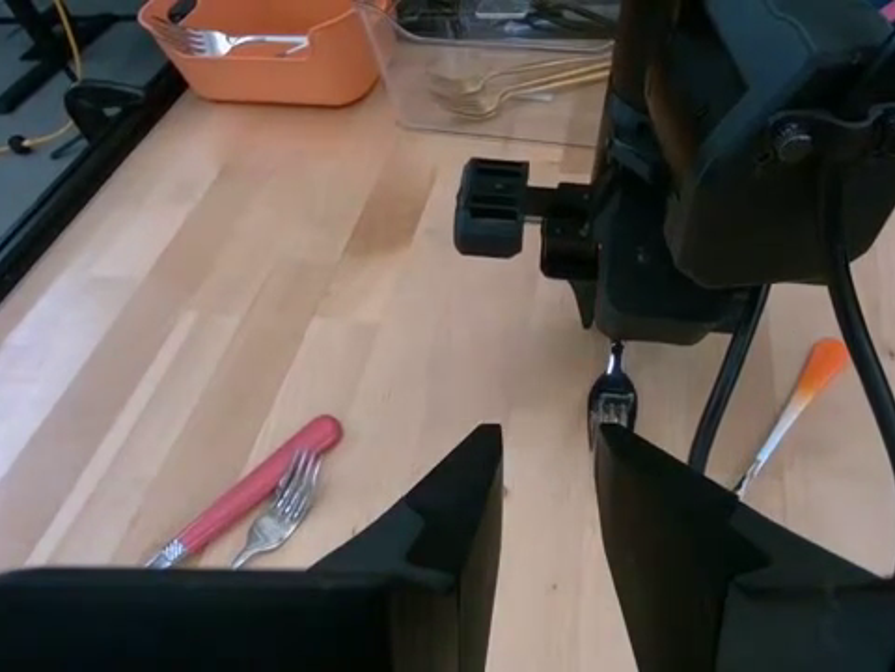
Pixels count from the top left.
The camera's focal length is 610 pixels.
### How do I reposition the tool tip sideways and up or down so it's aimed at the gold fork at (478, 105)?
Left: 0.021 m, up: 0.068 m

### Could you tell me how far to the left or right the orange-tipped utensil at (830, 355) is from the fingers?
Right: 0.179 m

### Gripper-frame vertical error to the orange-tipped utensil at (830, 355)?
Down: 0.066 m

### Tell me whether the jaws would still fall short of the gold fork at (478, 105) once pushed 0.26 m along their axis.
Yes

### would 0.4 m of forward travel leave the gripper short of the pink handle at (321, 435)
No

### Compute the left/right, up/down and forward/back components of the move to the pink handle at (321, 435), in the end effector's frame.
Left: 0.104 m, down: 0.107 m, forward: 0.198 m

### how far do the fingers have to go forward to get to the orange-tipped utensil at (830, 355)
About 0.216 m

